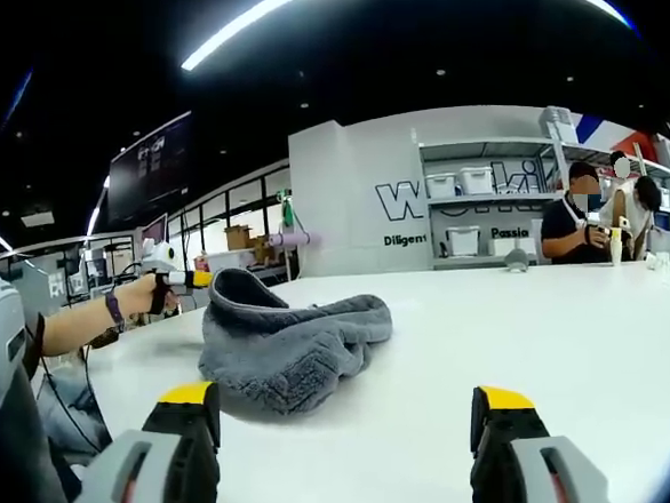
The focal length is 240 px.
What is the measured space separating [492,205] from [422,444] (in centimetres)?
286.2

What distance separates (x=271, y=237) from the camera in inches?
97.60

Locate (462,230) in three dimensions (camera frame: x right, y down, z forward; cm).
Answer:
(122.2, -22.5, 209.1)

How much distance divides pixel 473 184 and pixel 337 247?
173.7 centimetres

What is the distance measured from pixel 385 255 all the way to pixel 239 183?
10.388ft

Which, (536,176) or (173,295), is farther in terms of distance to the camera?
(536,176)

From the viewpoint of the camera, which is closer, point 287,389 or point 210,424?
point 210,424

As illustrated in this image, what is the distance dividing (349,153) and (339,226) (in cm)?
100.8

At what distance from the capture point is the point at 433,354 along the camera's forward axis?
29.0 cm

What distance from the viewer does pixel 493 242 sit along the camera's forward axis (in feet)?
6.468

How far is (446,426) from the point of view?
0.147m

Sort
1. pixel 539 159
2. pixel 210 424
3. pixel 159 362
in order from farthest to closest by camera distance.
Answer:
pixel 539 159, pixel 159 362, pixel 210 424

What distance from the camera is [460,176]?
196.2 cm

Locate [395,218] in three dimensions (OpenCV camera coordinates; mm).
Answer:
(718, -399, 2827)

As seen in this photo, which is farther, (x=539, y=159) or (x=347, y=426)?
(x=539, y=159)

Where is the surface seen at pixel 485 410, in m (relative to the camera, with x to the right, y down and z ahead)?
(0.061, 0.064, 0.067)

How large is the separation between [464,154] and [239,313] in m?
2.741

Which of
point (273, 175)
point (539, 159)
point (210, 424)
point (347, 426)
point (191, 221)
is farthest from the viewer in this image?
point (191, 221)

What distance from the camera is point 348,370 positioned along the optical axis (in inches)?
9.24

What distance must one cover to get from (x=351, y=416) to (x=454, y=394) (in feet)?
0.351

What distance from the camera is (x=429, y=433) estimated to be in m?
0.145

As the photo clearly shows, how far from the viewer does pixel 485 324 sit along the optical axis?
1.161 feet

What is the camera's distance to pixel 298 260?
3171mm
